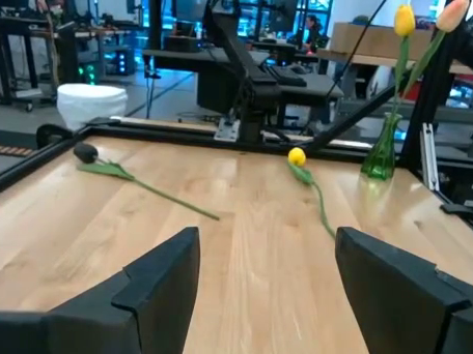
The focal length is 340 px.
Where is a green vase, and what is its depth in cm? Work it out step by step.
Position in the image: (377, 169)
Edges: (374, 178), (401, 117)
Apparent size = √((401 − 374)² + (178 − 117)²) = 67 px
Real size ≈ 13.0 cm
Depth = focal length × real size ÷ apparent size = 340 × 13.0 ÷ 67 = 66.0 cm
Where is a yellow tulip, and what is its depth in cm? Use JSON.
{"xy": [405, 19], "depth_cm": 55.1}
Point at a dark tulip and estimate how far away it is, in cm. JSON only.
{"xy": [86, 153], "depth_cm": 61.8}
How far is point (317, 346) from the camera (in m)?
0.306
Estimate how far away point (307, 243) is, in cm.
45.5
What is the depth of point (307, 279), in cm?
38.8
